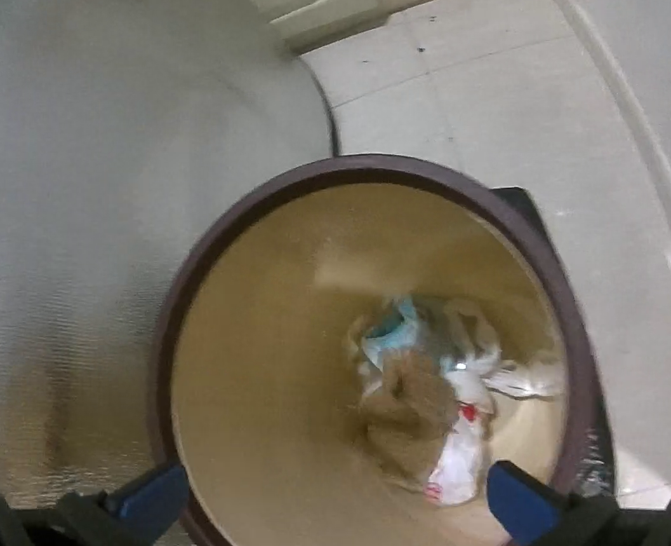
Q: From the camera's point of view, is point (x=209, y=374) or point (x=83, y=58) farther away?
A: Point (x=83, y=58)
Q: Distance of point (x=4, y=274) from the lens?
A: 253 mm
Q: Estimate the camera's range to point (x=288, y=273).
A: 335 mm
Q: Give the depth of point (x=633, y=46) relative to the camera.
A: 530 mm
